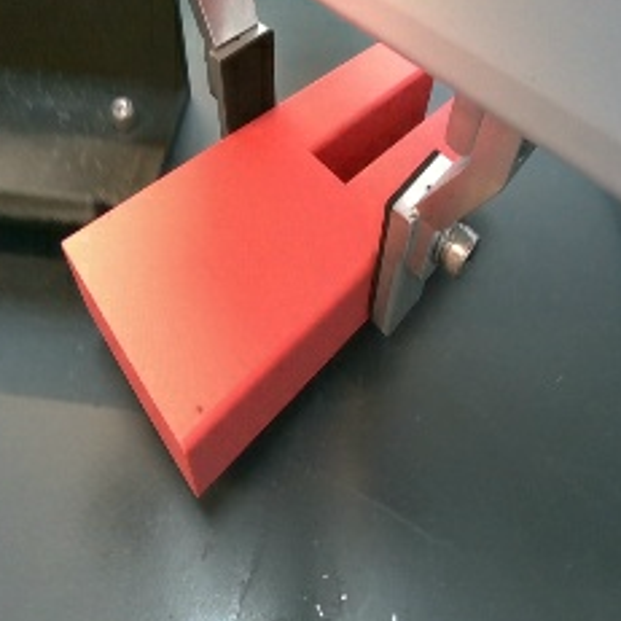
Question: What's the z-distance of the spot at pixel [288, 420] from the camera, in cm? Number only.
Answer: 13

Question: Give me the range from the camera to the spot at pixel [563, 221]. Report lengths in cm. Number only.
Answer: 19

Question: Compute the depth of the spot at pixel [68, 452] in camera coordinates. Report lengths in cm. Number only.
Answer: 12

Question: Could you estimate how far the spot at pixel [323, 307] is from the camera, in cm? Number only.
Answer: 12

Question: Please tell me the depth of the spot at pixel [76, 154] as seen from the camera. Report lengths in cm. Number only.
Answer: 17

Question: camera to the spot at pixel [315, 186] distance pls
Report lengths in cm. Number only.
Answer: 14

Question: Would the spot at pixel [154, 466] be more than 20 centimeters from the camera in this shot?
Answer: Nope

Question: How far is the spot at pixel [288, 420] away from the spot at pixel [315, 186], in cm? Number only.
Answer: 6

